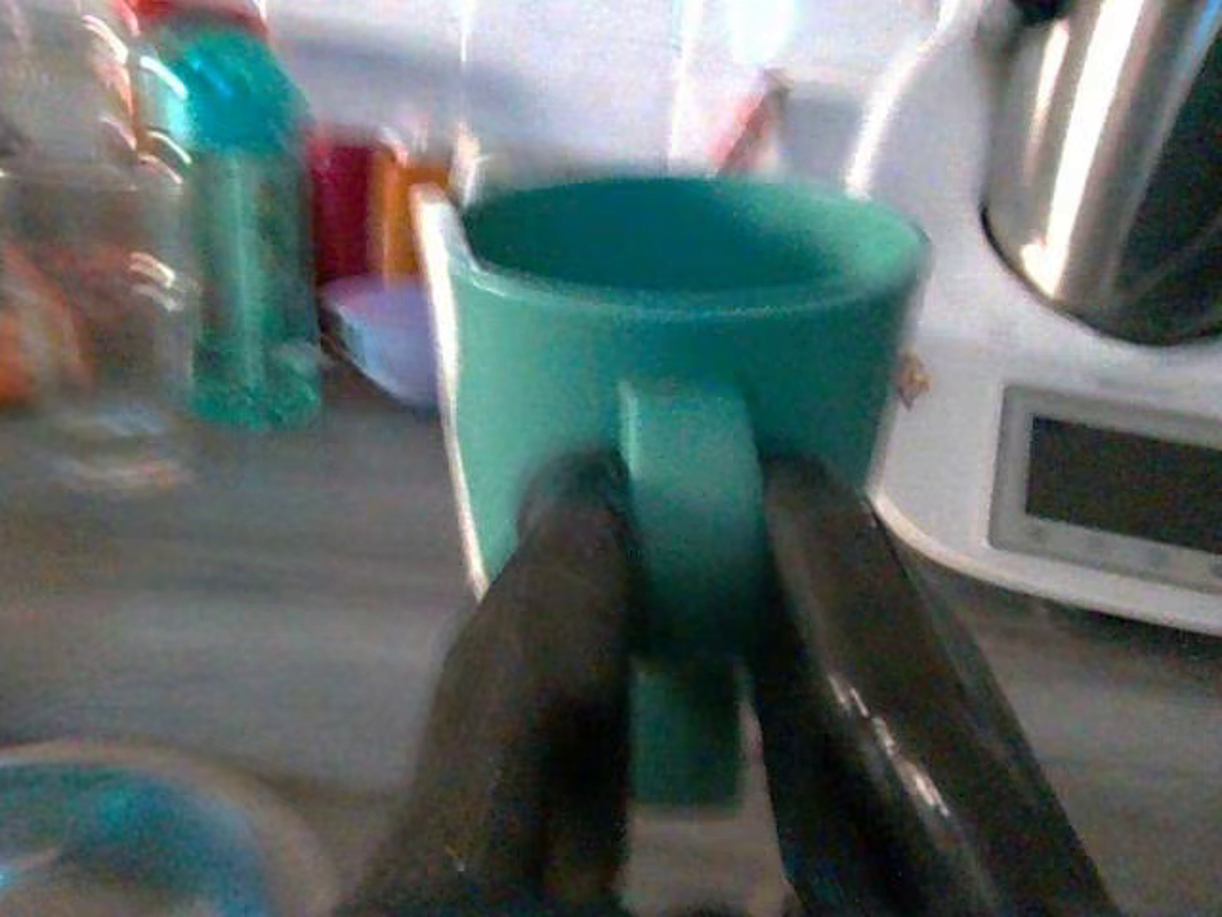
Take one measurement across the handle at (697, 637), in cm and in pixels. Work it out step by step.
Physical span ≈ 4.6 cm
Edges: (689, 382), (703, 802)
Span in pixels = √((703 - 689)² + (802 - 382)²) = 420 px
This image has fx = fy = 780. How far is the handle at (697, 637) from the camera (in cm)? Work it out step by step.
Distance from the camera = focal length · physical span / span in pixels = 780 · 4.6 / 420 = 8.5 cm
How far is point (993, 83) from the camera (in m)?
0.44
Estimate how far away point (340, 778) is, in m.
0.22
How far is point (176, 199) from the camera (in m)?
0.37
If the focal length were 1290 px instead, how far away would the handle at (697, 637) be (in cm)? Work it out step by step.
Distance from the camera = focal length · physical span / span in pixels = 1290 · 4.6 / 420 = 14.1 cm
